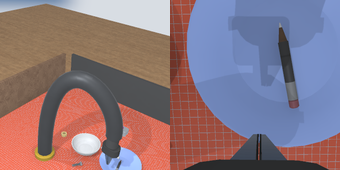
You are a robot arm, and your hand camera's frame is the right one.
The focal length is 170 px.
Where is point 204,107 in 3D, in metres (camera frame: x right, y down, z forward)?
(-0.055, 0.025, 0.195)

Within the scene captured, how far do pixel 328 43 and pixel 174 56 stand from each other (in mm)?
161

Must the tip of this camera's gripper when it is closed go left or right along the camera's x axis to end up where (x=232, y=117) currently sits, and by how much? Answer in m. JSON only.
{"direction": "left", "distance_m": 0.025}

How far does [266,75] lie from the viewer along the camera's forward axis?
182 mm

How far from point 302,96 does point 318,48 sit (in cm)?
5.3

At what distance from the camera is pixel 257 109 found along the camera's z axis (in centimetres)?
18.2

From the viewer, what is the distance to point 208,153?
20.3 cm

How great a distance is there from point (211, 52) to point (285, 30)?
77 mm

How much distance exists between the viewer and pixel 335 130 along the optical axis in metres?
0.166

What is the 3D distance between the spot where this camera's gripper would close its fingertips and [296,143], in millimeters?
50

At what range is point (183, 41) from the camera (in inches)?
7.34

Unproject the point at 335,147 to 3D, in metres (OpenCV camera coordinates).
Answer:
(0.092, 0.072, 0.193)

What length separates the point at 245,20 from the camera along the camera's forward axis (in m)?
0.176

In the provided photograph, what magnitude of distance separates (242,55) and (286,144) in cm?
10.0

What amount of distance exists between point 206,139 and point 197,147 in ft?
0.046

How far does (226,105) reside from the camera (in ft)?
0.573

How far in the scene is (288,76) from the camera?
16.9 cm

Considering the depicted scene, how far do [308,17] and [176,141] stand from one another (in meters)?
0.197

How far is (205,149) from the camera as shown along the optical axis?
0.202 meters

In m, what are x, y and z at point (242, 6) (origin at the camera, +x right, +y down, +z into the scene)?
(-0.012, -0.076, 0.170)

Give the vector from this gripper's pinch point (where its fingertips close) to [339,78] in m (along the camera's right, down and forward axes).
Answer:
(0.083, -0.050, 0.035)
